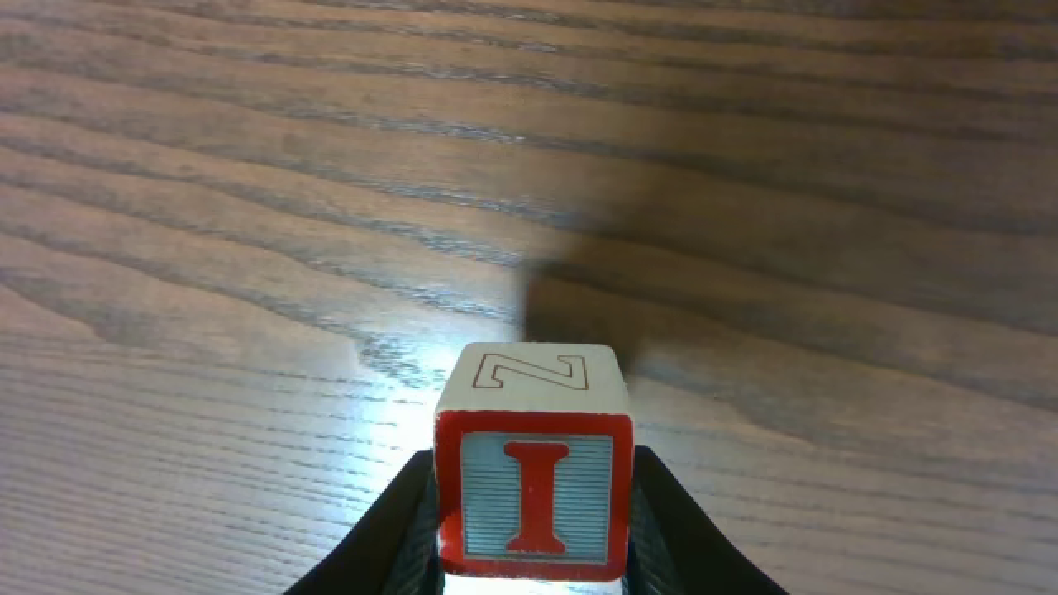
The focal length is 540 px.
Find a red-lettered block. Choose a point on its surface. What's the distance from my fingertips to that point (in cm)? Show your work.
Where the fingertips would meet: pixel (523, 492), depth: about 9.5 cm
Red-lettered block: pixel (534, 445), depth: about 8.0 cm
Forward = object depth - fingertip depth = 8.0 - 9.5 = -1.5 cm
Right of the fingertips: about 0.2 cm
Down from the fingertips: about -1.2 cm
Straight-line distance = sqrt(forward^2 + right^2 + down^2) = sqrt((-1.5)^2 + 0.2^2 + (-1.2)^2) = 1.9 cm
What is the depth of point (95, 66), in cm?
13.6
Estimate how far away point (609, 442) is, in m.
0.080
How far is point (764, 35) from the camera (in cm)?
10.9
